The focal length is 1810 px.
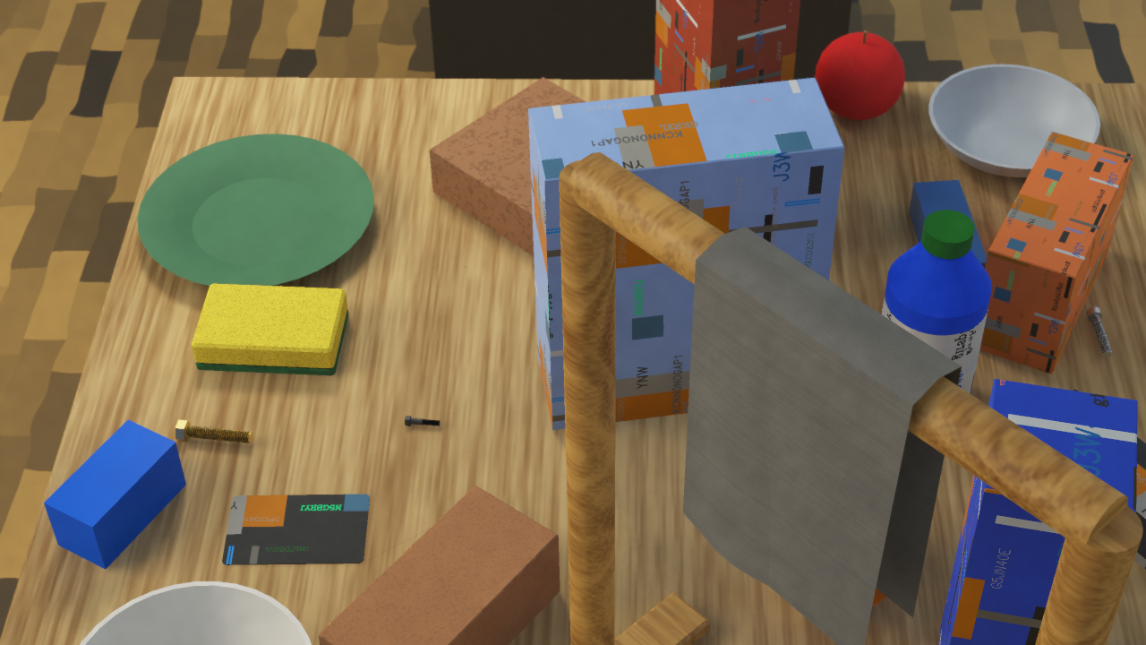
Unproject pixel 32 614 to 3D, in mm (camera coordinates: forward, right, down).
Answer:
(1071, -320, 173)

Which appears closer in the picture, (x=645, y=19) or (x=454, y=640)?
(x=454, y=640)

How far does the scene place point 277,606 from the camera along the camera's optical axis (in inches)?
39.67

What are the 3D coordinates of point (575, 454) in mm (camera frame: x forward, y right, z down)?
(864, 1, 63)

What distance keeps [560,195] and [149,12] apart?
94.43 inches

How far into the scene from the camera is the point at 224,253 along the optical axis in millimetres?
1288

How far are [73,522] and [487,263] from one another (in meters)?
0.354

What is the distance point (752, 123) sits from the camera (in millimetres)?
1054

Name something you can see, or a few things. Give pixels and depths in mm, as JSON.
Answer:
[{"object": "box", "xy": [1052, 249], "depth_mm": 1155}, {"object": "block", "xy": [115, 494], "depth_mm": 1083}]

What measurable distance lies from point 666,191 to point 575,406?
237 mm

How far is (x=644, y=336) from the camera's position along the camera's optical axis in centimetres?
112.1

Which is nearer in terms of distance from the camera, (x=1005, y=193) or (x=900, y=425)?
(x=900, y=425)

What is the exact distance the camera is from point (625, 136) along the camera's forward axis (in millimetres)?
1047

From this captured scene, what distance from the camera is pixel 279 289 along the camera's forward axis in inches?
48.45

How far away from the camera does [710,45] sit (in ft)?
4.094

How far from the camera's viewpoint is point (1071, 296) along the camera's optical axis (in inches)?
45.19

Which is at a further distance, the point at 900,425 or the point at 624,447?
the point at 624,447

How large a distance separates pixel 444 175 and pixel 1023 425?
0.556 m
